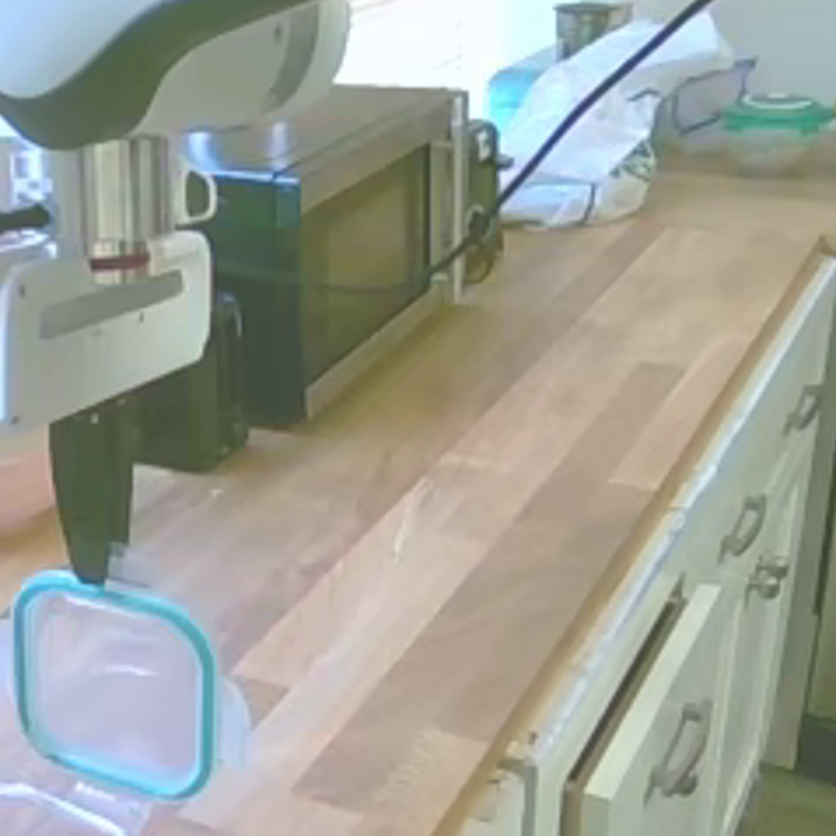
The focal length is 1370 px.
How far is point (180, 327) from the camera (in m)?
0.735
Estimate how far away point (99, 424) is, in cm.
68.8
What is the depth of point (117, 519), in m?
0.716
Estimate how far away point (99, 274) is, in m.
0.650
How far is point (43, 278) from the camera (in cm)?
61.5
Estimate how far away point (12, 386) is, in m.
0.604
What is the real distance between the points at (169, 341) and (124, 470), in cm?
7.3
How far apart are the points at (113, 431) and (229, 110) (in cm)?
19.7
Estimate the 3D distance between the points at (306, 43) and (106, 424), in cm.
21.8
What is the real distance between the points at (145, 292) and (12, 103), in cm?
20.0
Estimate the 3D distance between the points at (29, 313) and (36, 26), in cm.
14.9
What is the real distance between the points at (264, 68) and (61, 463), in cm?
23.2
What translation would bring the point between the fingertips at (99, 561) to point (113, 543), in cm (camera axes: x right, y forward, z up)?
0.8, -1.0, 0.9
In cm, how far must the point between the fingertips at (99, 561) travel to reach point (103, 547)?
1.9
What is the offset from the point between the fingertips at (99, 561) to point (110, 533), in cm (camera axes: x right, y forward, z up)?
0.7, -1.4, 1.5
